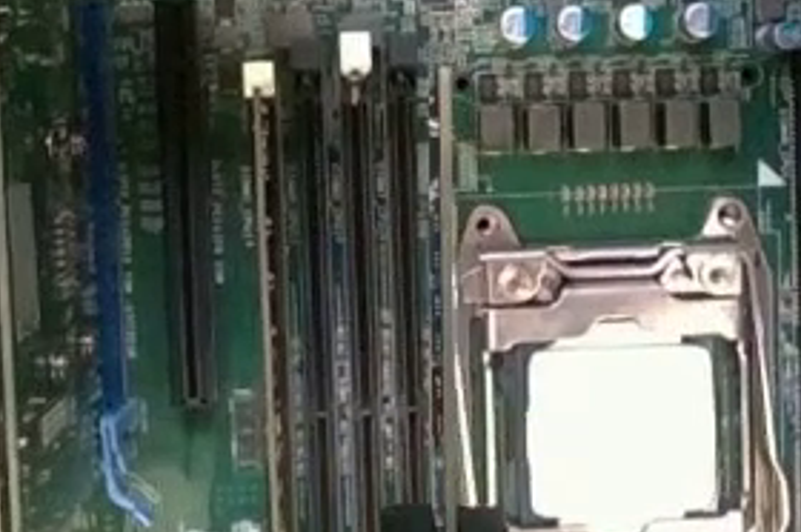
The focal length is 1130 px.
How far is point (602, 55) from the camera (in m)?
0.257
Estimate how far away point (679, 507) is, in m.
0.255
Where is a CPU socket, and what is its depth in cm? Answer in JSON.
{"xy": [619, 361], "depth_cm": 25.3}
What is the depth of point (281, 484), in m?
0.253
